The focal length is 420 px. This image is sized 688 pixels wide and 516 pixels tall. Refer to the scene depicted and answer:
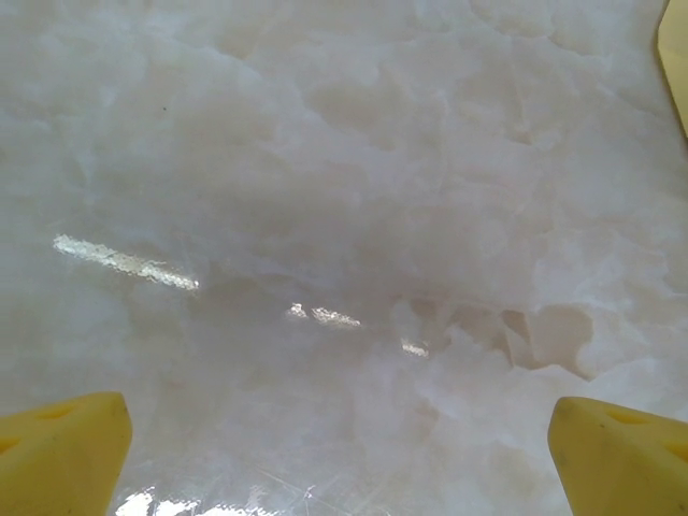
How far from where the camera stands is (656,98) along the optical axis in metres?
0.17

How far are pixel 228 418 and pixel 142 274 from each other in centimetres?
5.3

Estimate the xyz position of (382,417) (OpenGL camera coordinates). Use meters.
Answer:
(0.016, -0.054, -0.146)

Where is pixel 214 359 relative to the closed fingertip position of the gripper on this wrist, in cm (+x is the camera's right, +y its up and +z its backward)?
(-4.0, 0.3, -4.2)

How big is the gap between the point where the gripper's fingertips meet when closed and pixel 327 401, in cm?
5.0

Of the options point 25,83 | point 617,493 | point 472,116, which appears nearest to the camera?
point 617,493

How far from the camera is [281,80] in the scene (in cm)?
14.3

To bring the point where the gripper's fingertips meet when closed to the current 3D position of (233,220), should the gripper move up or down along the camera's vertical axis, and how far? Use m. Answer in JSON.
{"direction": "up", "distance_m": 0.048}

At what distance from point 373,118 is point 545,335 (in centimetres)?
10.4

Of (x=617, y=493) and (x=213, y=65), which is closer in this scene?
(x=617, y=493)

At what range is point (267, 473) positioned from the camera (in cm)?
13.7

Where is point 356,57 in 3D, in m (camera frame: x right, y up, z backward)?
(0.007, 0.072, -0.149)

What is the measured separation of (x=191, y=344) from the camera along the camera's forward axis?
13.4cm

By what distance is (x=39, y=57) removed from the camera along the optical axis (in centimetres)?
12.8

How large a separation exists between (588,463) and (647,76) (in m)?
0.17

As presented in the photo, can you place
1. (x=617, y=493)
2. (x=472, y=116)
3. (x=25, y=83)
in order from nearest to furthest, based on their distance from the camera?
1. (x=617, y=493)
2. (x=25, y=83)
3. (x=472, y=116)

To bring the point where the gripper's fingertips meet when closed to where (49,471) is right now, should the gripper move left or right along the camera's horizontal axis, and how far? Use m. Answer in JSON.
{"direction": "left", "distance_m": 0.049}

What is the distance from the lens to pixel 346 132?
14.7 cm

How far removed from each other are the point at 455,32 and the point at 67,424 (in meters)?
0.17

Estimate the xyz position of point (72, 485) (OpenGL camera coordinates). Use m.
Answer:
(-0.048, -0.040, -0.076)

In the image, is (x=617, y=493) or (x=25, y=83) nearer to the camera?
(x=617, y=493)

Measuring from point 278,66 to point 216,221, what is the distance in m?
0.06

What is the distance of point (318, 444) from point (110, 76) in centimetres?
13.7

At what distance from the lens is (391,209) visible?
5.89 inches

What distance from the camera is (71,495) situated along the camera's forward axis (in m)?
0.07

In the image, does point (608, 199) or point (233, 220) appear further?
point (608, 199)

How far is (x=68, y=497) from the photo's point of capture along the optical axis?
0.07 metres
